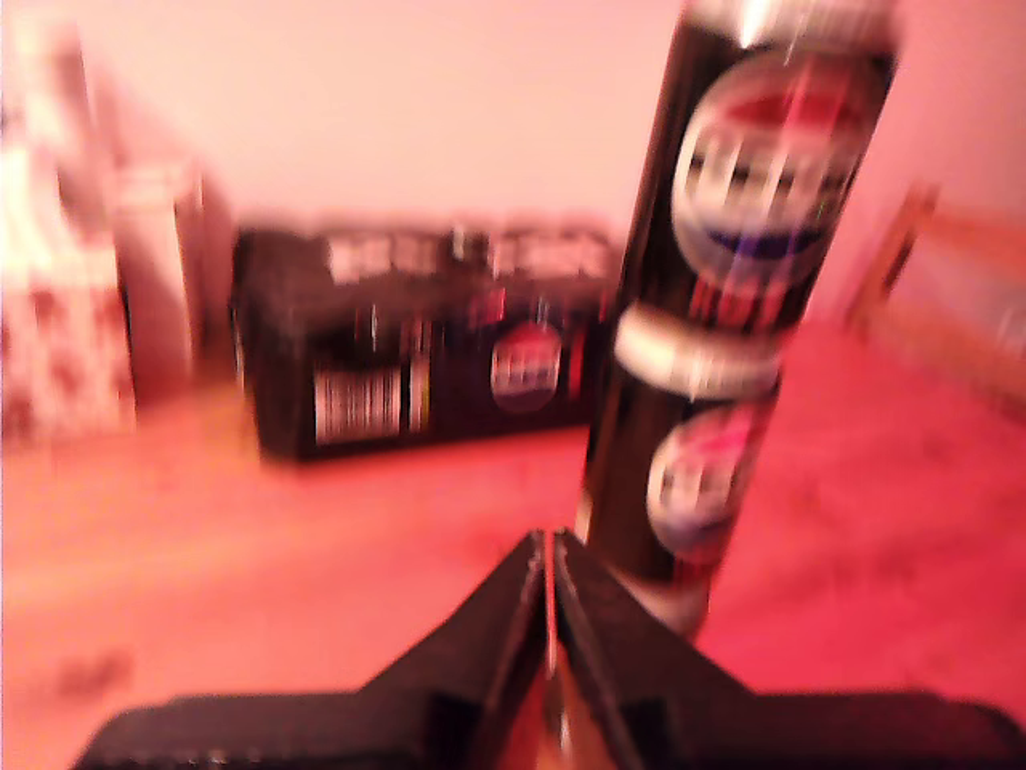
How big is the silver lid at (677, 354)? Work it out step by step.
Real size ≈ 5.7 cm
Edge pixels: (616, 336), (775, 384)
Size in pixels = √((775 - 616)² + (384 - 336)²) = 166 px
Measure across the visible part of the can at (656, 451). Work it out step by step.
Real size ≈ 6.0 cm
Edge pixels: (592, 432), (748, 479)
Size in pixels = √((748 - 592)² + (479 - 432)²) = 163 px
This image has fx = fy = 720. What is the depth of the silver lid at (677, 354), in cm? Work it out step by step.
Depth = focal length × real size / size in pixels = 720 × 5.7 / 166 = 24.7 cm
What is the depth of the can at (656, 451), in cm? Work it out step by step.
Depth = focal length × real size / size in pixels = 720 × 6.0 / 163 = 26.5 cm
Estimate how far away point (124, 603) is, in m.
0.406
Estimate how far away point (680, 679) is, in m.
0.081
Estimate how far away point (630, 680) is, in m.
0.081
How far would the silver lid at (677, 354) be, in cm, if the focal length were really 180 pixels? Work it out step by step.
Depth = focal length × real size / size in pixels = 180 × 5.7 / 166 = 6.2 cm
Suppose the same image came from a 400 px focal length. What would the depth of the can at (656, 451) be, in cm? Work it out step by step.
Depth = focal length × real size / size in pixels = 400 × 6.0 / 163 = 14.7 cm
